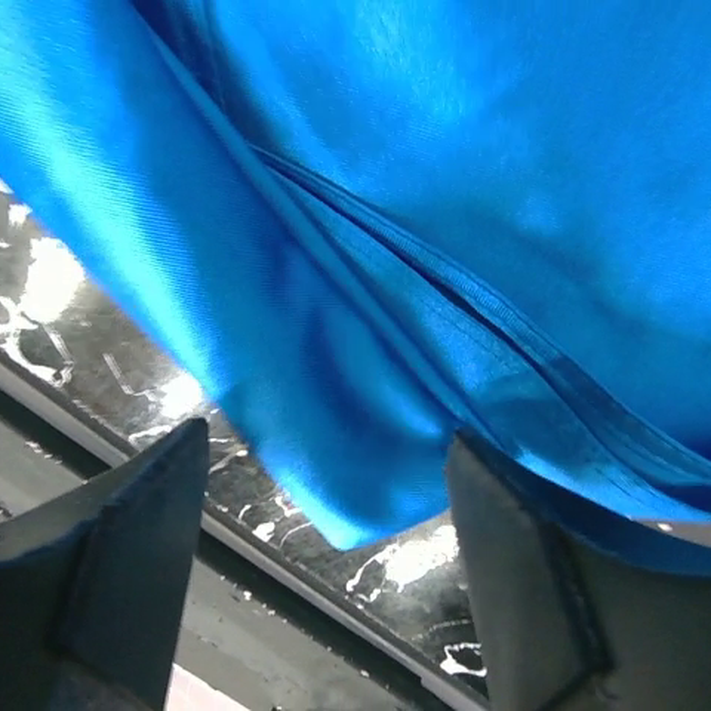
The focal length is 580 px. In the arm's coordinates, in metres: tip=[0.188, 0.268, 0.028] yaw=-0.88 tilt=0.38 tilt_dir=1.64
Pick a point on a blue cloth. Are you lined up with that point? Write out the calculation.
Blue cloth: at (403, 221)
Where the gripper would land: (322, 437)
Error right in the picture ≈ 0.015 m
Error up in the picture ≈ 0.055 m
Picture right, in the arm's axes = (cos(yaw), sin(yaw)) = (cos(-0.88), sin(-0.88)) = (0.637, -0.771)
Picture up, in the arm's axes = (-sin(yaw), cos(yaw)) = (0.771, 0.637)
Move = error right * picture right + error up * picture up = 0.015 * (0.637, -0.771) + 0.055 * (0.771, 0.637) = (0.052, 0.023) m
Goal = tip + move = (0.188, 0.268) + (0.052, 0.023) = (0.240, 0.291) m
Distance to move = sqrt(0.052^2 + 0.023^2) = 0.057 m
Lined up (within 0.02 m)? 0.057 >= 0.02, so no
